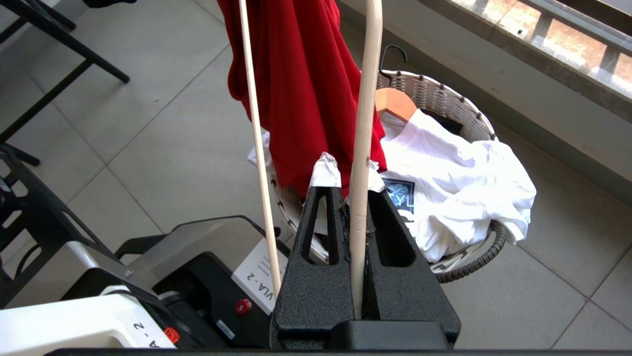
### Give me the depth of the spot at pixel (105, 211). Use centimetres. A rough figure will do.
About 95 cm.

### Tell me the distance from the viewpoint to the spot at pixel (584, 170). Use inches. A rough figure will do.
About 29 in.

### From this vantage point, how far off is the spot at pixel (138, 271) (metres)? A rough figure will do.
About 0.63 m.

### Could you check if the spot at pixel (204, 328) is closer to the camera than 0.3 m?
No.

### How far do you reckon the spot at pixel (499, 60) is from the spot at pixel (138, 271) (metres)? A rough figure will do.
About 0.84 m.

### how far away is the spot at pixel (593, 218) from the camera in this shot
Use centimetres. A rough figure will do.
About 73 cm.

